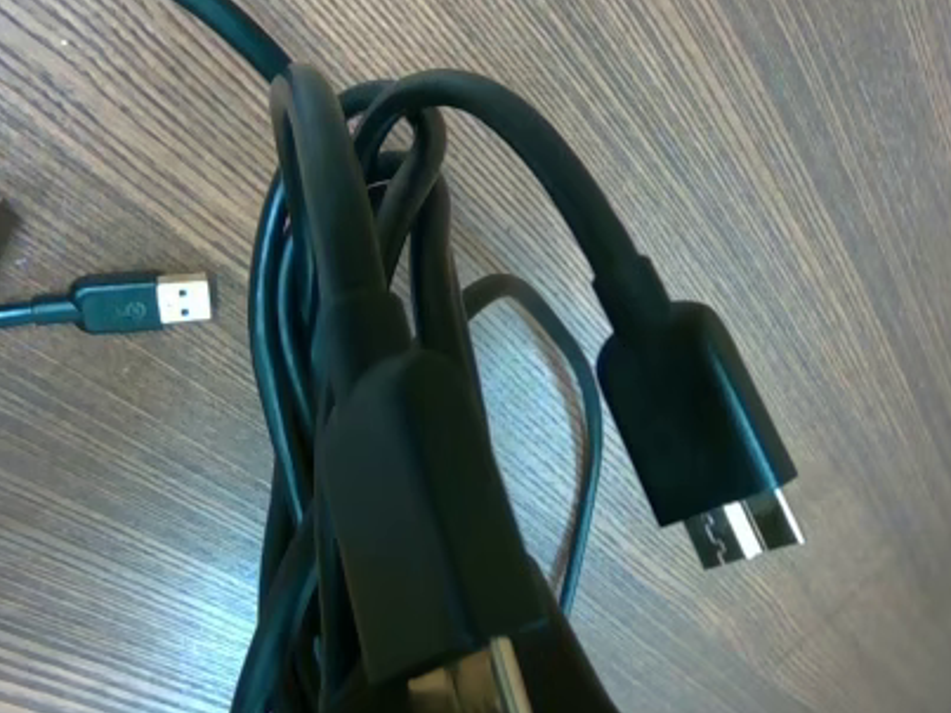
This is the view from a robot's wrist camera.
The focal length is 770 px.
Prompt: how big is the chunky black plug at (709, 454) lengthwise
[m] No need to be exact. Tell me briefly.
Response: Roughly 0.03 m.

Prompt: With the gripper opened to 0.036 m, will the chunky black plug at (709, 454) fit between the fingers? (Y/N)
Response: Y

